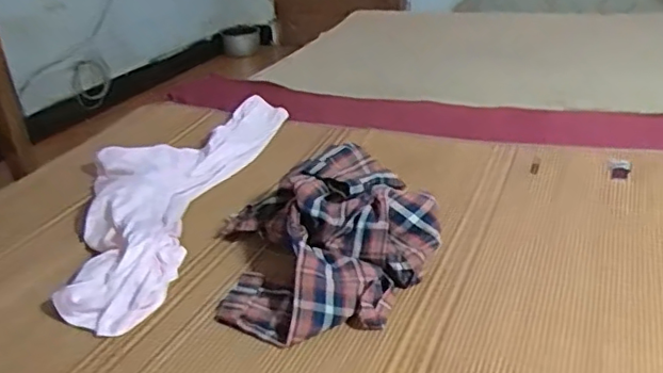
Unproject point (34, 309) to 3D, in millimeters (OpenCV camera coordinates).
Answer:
(-408, 169, 866)

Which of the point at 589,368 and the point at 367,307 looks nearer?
the point at 589,368

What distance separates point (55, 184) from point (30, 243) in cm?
24.8

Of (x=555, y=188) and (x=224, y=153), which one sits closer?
(x=555, y=188)

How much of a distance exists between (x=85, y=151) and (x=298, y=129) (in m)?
0.44

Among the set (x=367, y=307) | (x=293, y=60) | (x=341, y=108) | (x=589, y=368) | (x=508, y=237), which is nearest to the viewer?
(x=589, y=368)

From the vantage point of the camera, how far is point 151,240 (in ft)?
2.98

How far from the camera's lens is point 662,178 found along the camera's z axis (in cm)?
104.8

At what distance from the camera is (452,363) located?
0.72m

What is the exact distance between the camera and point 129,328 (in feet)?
2.67

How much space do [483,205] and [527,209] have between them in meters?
0.07

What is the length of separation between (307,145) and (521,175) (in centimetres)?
42.4

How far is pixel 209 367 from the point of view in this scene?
746mm

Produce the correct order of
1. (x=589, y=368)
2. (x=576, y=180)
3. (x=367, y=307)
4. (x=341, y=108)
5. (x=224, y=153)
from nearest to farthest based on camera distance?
(x=589, y=368) → (x=367, y=307) → (x=576, y=180) → (x=224, y=153) → (x=341, y=108)

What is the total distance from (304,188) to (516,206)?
1.237 ft

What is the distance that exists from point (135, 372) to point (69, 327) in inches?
5.51

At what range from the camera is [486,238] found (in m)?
0.96

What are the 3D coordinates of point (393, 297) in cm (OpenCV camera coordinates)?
(8.2, 14.7, 83.0)

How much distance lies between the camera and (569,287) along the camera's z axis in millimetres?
848

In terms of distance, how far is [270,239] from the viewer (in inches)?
37.58

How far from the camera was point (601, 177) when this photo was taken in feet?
3.51

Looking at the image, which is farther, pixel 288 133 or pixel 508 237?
pixel 288 133

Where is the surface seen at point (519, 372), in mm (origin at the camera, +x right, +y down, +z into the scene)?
(211, 208, 706)
